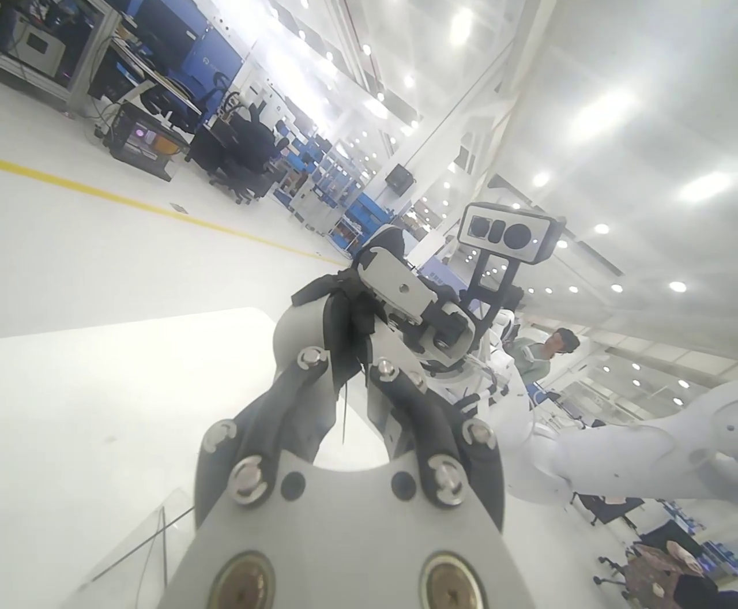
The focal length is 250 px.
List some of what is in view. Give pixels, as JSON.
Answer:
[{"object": "thin black zip tie", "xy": [345, 412]}]

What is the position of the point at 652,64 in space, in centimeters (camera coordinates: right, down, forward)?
(547.9, -437.8, 473.0)

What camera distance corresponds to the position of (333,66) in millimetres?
8103

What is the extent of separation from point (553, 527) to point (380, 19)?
1233.0 centimetres

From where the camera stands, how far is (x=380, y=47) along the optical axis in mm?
8424

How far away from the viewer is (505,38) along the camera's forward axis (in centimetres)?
642.4

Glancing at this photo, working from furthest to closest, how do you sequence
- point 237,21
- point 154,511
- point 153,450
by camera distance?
point 237,21 → point 153,450 → point 154,511

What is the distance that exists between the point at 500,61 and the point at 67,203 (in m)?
9.29

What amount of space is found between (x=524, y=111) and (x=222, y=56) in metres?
8.11

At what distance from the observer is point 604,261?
29.334 ft

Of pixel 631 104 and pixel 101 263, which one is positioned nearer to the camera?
pixel 101 263

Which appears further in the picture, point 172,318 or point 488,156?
point 488,156

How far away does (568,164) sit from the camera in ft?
24.71

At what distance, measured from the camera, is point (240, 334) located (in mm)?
652

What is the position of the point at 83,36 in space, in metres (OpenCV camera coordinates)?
(-2.198, -2.162, 2.083)

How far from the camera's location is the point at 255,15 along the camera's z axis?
6.65m

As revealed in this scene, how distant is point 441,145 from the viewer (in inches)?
289.60

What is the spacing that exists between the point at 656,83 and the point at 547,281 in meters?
6.52
